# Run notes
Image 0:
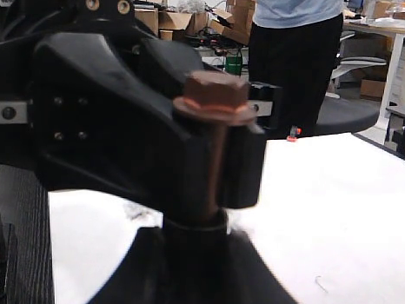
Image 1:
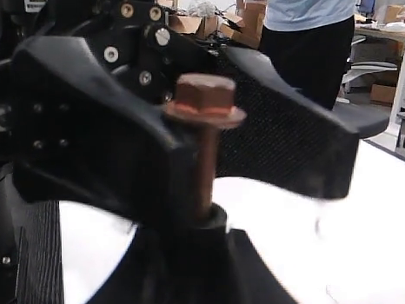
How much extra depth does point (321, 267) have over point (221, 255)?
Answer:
In this image, point (321, 267) is behind point (221, 255) by roughly 0.354 m.
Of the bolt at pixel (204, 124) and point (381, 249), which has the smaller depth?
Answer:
Between point (381, 249) and the bolt at pixel (204, 124), the nearer to the camera turns out to be the bolt at pixel (204, 124).
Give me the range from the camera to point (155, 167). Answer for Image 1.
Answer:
Point (155, 167) sits 0.089 m from the camera.
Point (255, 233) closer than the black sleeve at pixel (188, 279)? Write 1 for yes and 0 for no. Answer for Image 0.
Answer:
0
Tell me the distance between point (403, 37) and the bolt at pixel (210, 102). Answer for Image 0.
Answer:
Point (403, 37) and the bolt at pixel (210, 102) are 3.632 m apart.
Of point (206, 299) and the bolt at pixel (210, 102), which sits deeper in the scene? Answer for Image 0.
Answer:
When point (206, 299) and the bolt at pixel (210, 102) are compared by camera distance, the farther is point (206, 299).
